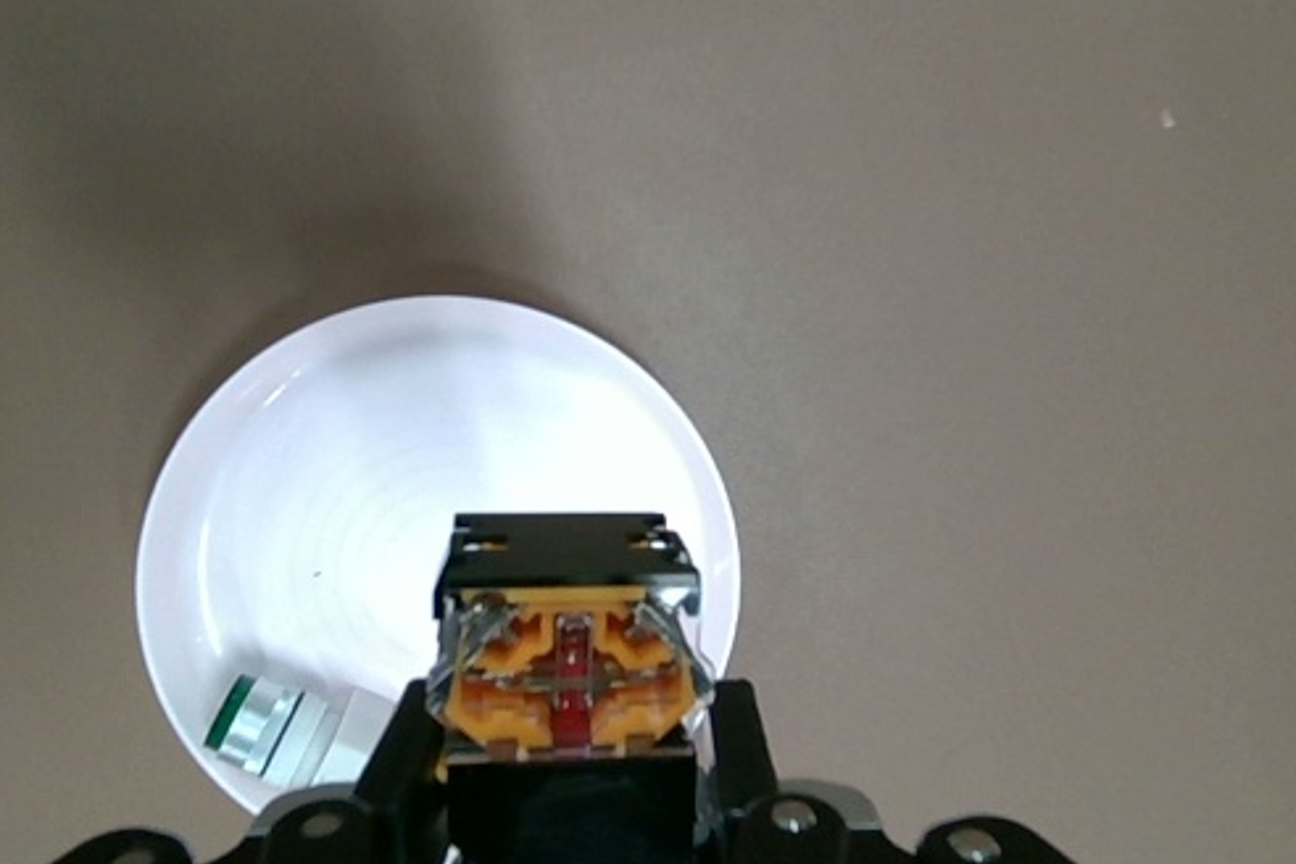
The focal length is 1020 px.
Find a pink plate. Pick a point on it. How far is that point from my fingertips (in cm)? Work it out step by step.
Where the fingertips would meet: at (578, 731), depth ≈ 16.4 cm
Pink plate: at (404, 464), depth ≈ 32.2 cm
Forward = object depth − fingertip depth = 32.2 − 16.4 = 15.8 cm
Right of the fingertips ≈ -6.5 cm
Down from the fingertips ≈ -2.7 cm
Straight-line distance = √(forward² + right² + down²) = √(15.8² + (-6.5)² + (-2.7)²) = 17.3 cm
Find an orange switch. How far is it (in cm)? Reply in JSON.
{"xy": [570, 667], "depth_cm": 13.2}
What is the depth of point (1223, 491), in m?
0.363
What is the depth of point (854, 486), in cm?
34.6
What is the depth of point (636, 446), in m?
0.327
